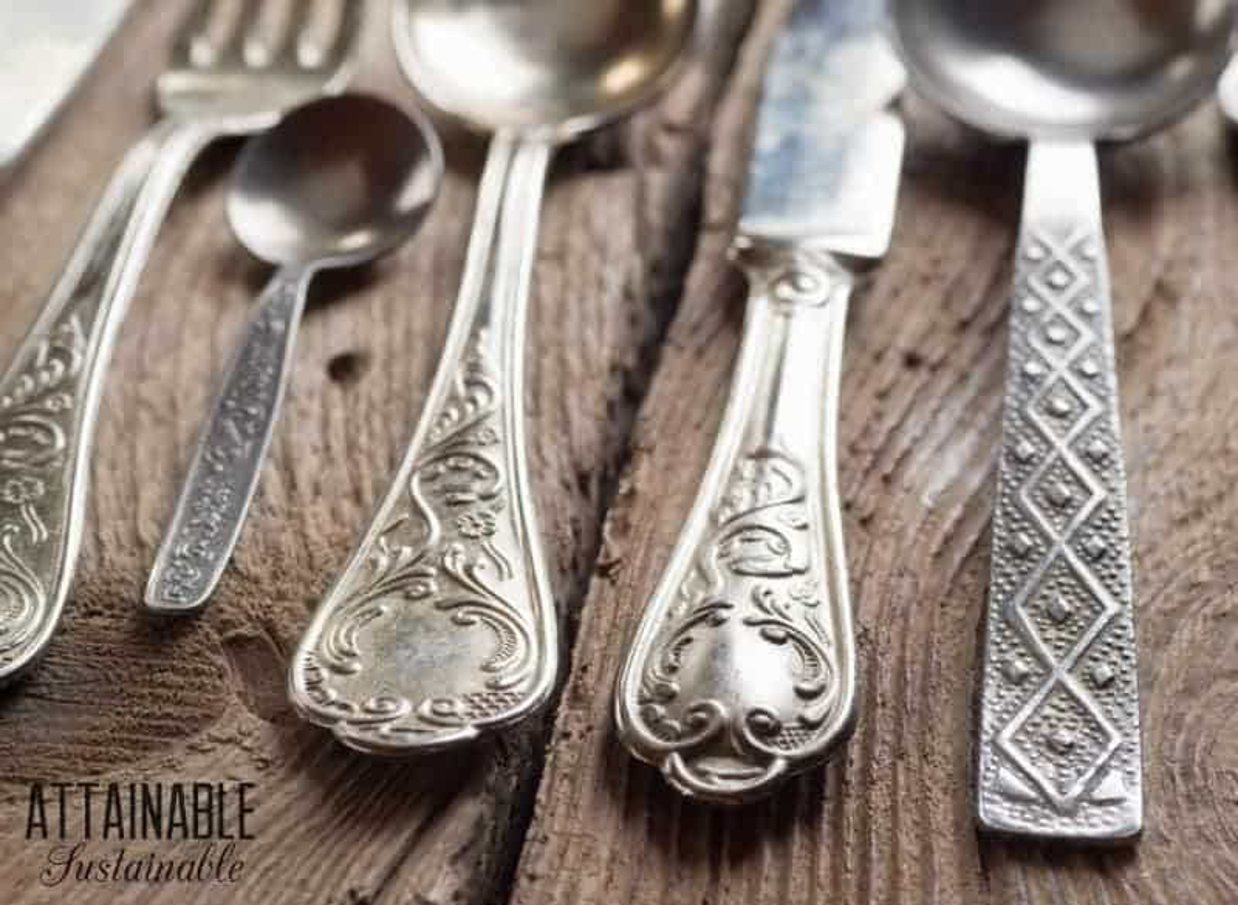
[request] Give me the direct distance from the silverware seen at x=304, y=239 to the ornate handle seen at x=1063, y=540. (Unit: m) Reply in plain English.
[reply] Measured point to point, the silverware seen at x=304, y=239 and the ornate handle seen at x=1063, y=540 are 0.10 m apart.
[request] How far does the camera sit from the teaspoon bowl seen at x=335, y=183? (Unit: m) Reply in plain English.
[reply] In camera coordinates, the teaspoon bowl seen at x=335, y=183 has a depth of 0.28 m.
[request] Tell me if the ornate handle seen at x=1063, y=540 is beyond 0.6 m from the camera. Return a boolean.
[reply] False
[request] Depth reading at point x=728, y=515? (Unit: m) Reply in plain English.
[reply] From the lens, point x=728, y=515 is about 0.24 m away.
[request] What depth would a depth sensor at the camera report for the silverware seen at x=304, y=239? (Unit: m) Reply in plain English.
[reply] The silverware seen at x=304, y=239 has a depth from the camera of 0.28 m.
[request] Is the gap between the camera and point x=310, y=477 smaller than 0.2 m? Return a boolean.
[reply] False
